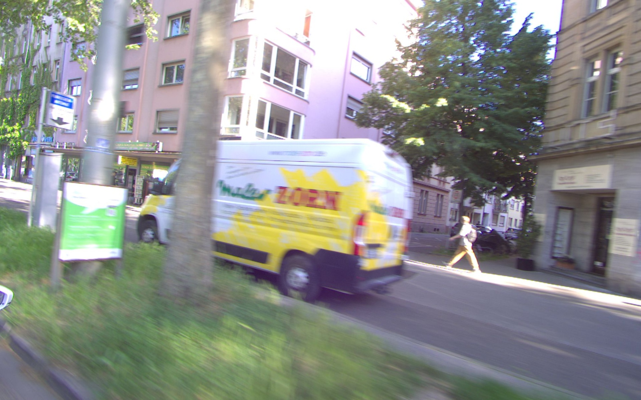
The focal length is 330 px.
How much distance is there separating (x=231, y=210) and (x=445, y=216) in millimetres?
32393

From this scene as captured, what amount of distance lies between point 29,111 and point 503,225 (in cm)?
5929

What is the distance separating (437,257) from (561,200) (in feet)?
16.6

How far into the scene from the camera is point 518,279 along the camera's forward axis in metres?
10.1

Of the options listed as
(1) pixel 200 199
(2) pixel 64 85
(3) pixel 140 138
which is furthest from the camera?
(2) pixel 64 85

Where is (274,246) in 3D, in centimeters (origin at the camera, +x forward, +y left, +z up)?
(514, 74, -57)

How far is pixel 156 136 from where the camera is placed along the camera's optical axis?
20.2m

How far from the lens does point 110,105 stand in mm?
3949

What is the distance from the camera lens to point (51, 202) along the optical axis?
57.0 feet

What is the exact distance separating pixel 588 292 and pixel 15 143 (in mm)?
43393

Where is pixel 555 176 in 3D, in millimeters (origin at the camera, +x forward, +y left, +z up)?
(12017, -8507, 1129)

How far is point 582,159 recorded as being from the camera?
11.0 m

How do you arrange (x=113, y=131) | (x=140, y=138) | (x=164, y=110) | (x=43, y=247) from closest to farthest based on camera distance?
(x=113, y=131)
(x=43, y=247)
(x=164, y=110)
(x=140, y=138)

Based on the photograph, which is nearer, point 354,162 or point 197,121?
point 197,121

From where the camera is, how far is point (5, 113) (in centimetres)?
3334

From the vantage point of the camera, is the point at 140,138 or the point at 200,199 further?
the point at 140,138

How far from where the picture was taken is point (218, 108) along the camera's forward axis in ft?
11.9

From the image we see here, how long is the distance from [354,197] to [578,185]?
34.3ft

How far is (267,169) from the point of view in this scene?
5463mm

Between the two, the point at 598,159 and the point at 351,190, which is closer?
the point at 351,190

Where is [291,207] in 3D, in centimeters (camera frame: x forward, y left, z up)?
(507, 47, 2)

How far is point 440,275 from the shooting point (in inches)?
370

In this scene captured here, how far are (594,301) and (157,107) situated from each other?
73.5 ft
